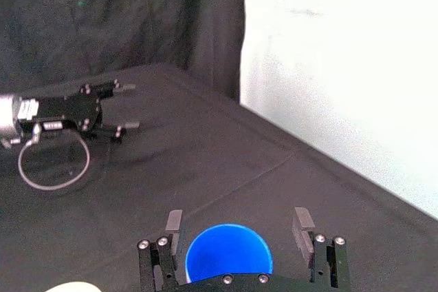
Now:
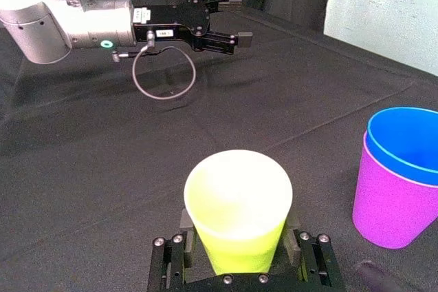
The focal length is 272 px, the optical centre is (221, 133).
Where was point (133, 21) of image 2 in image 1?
[17, 116]
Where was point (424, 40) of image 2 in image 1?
[321, 99]
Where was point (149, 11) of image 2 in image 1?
[37, 104]
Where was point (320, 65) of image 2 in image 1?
[218, 136]
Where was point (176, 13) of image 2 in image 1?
[65, 105]
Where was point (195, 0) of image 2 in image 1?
[88, 90]
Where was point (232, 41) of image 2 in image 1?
[117, 134]
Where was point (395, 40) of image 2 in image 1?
[301, 97]
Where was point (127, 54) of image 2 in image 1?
[19, 141]
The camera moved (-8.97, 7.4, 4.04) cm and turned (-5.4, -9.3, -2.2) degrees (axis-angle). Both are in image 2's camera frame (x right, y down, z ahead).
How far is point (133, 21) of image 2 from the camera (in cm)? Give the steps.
Match in image 1: (17, 116)
Lens distortion: small
Without the rotation = (17, 116) rotated by (5.4, 9.3, 2.2) degrees = (78, 87)
Shift in y = 87 - 21 = 66 px
Pixels from centre = 87 - 133 = -46 px
Depth = (focal length * move down - pixels from centre * move ahead) / shift = (272 * 7.4 - (-46) * 4.04) / 66 = (2012.8 - (-185.84)) / 66 = 2198.64 / 66 = 33.3 cm
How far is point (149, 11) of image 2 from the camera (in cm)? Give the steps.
Match in image 1: (37, 104)
Lens distortion: small
Without the rotation = (37, 104) rotated by (5.4, 9.3, 2.2) degrees = (95, 76)
Shift in y = 76 - 11 = 65 px
Pixels from centre = 76 - 133 = -57 px
Depth = (focal length * move down - pixels from centre * move ahead) / shift = (272 * 7.4 - (-57) * 4.04) / 65 = (2012.8 - (-230.28)) / 65 = 2243.08 / 65 = 34.5 cm
